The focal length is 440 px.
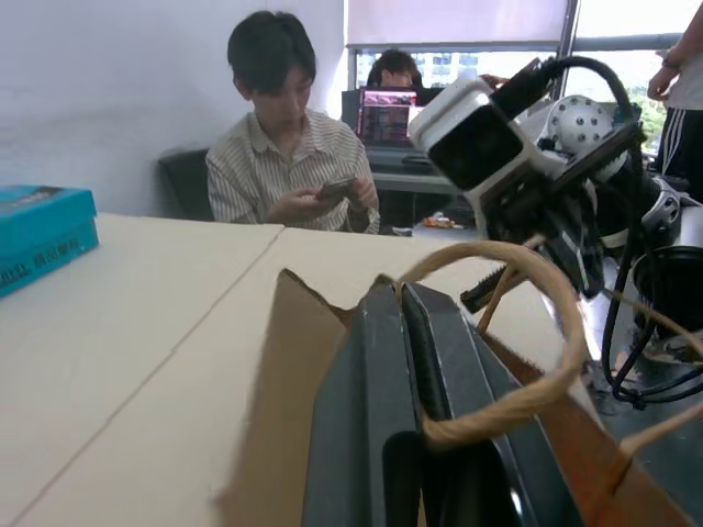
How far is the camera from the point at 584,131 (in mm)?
283

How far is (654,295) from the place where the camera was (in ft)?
1.16

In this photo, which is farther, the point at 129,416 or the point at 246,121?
the point at 246,121

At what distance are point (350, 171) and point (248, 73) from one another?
0.30 metres

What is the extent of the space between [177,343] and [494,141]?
377mm

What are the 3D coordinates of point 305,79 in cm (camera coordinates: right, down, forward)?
(-9.6, -39.4, 92.0)

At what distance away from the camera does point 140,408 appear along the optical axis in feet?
1.21

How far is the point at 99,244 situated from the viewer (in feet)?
2.26

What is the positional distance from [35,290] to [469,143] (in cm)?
56.4

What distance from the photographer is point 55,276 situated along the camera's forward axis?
1.879 ft

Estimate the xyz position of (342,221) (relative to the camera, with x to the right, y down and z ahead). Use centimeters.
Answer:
(-2.0, -10.0, 102.8)

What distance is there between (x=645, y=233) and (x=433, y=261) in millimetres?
324

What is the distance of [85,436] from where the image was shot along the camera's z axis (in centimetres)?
34.1

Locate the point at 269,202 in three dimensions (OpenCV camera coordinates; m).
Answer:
(-0.184, -0.138, 0.980)

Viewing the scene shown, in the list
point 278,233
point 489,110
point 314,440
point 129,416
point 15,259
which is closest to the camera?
point 314,440

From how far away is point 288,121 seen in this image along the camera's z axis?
0.94m

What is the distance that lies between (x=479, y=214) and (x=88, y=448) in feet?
1.11

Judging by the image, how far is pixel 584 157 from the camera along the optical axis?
0.23m

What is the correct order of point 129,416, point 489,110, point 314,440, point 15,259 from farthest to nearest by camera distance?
point 15,259 > point 129,416 > point 489,110 > point 314,440

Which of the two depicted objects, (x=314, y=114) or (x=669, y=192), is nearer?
(x=669, y=192)

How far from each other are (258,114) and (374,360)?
95.7 cm

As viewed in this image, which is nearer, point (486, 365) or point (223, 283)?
point (486, 365)

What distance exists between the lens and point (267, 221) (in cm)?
99.2
